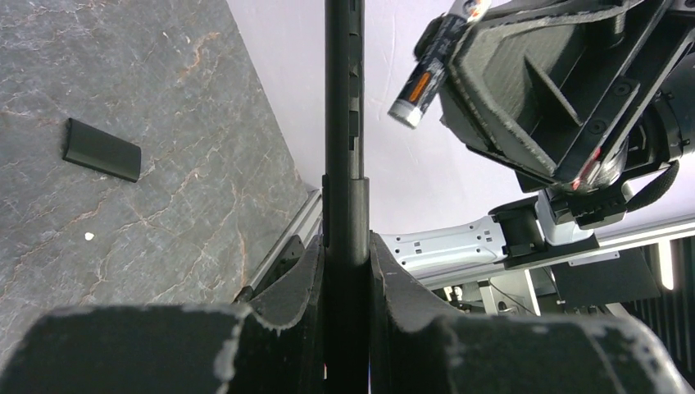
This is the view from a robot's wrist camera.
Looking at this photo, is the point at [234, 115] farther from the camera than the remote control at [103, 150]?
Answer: Yes
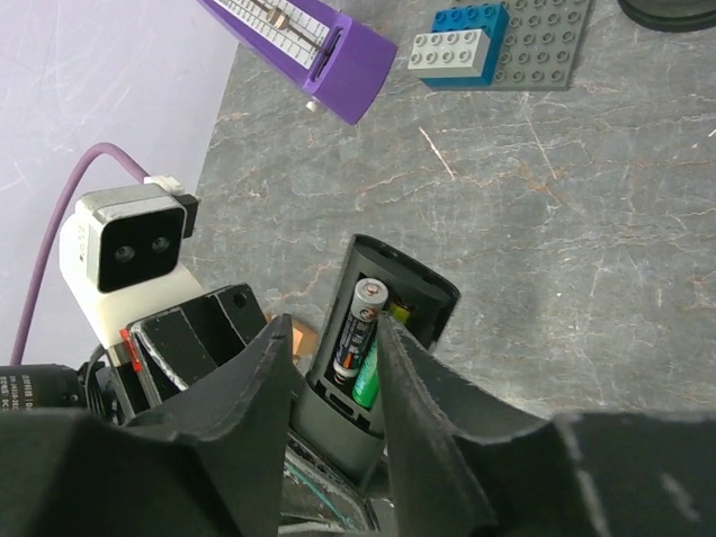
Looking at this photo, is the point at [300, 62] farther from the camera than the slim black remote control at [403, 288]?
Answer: Yes
